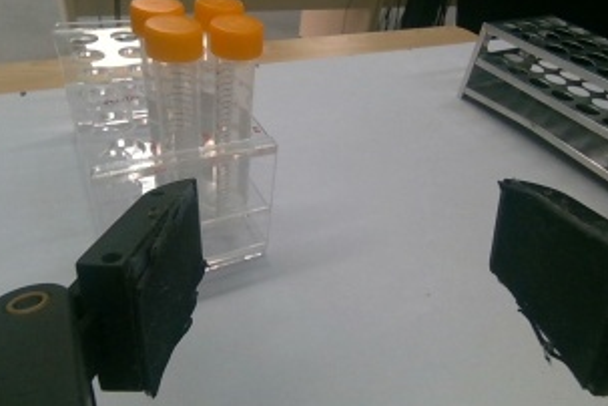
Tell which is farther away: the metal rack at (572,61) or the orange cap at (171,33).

The metal rack is the more distant one.

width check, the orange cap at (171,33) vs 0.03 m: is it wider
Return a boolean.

false

